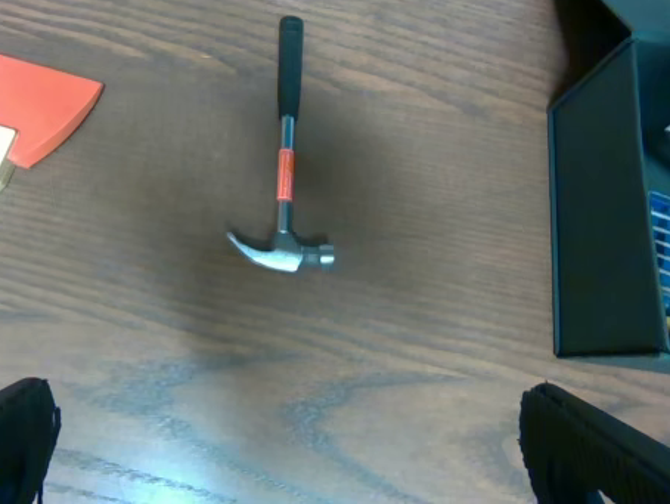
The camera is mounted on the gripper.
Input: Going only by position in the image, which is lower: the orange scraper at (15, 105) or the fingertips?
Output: The fingertips.
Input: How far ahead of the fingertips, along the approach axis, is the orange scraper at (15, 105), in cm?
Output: Roughly 23.4cm.
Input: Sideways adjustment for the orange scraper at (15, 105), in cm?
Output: Left by 17.2cm.
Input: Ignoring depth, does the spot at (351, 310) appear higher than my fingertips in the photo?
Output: Yes.
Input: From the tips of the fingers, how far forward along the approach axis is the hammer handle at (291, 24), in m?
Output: Roughly 0.301m.
